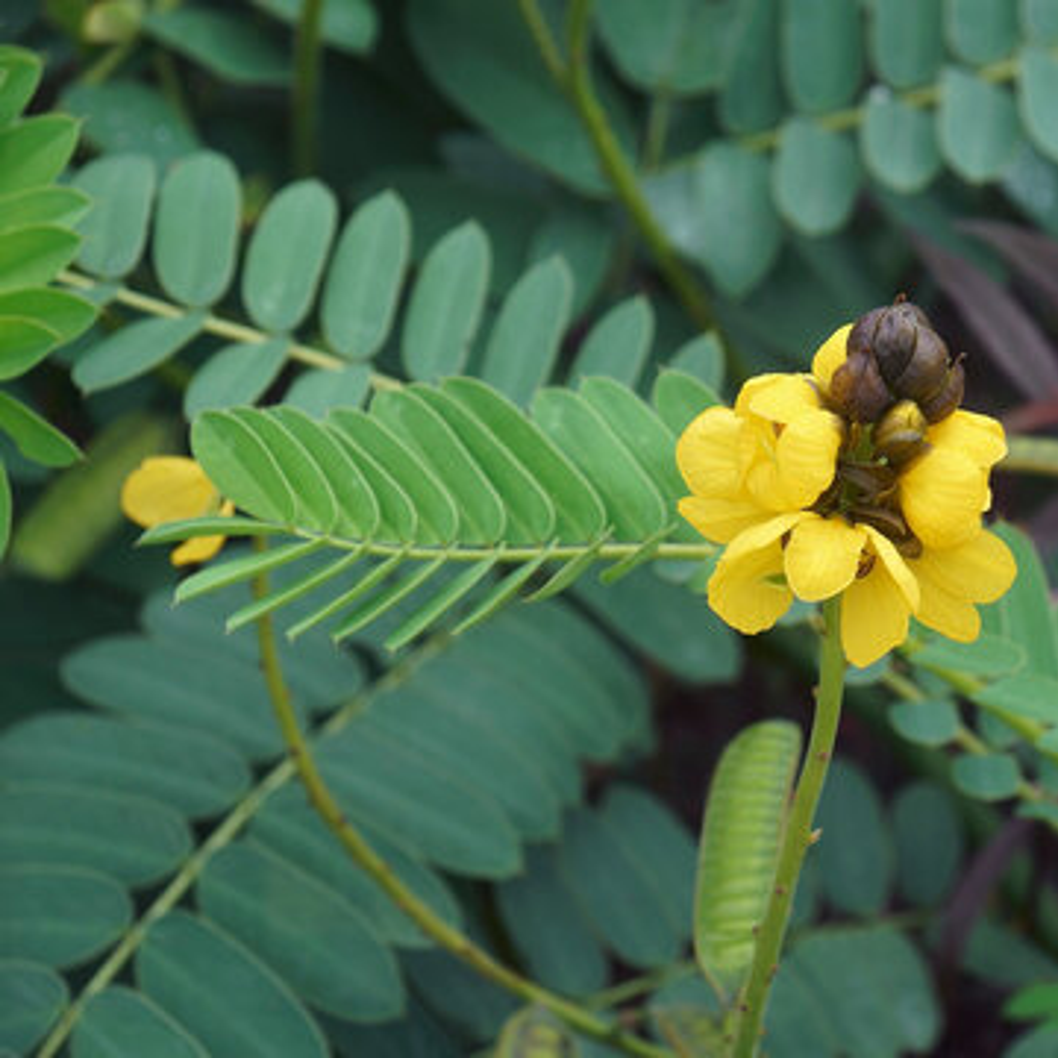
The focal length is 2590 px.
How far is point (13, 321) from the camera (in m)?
0.604
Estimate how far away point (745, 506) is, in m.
0.524
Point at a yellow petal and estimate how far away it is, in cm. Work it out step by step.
Pixel: (753, 577)
Edges: (733, 627), (780, 515)
Size in pixels = √((780 − 733)² + (627 − 515)²) = 121 px
Physical size ≈ 2.4 cm
Depth = focal length × physical size / size in pixels = 2590 × 2.4 / 121 = 51.4 cm
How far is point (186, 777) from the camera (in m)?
0.704
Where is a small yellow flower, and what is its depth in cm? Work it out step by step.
Pixel: (844, 509)
Edges: (677, 451), (1012, 571)
Size in pixels = √((1012 − 677)² + (571 − 451)²) = 356 px
Physical size ≈ 7.0 cm
Depth = focal length × physical size / size in pixels = 2590 × 7.0 / 356 = 50.9 cm
